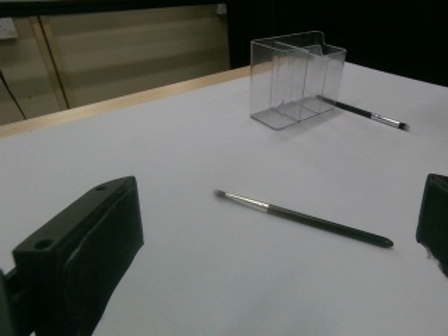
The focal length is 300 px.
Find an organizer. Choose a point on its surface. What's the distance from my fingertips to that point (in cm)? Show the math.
Where the fingertips would meet: pixel (275, 188), depth: about 11.4 cm
Organizer: pixel (297, 65), depth: about 35.7 cm
Ahead = object depth - fingertip depth = 35.7 - 11.4 = 24.3 cm
Right of the fingertips: about 4.7 cm
Down from the fingertips: about -12.9 cm
Total distance = sqrt(ahead^2 + right^2 + down^2) = sqrt(24.3^2 + 4.7^2 + (-12.9)^2) = 27.9 cm
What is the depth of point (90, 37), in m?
1.296
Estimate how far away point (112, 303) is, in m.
0.190
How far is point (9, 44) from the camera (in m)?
1.125
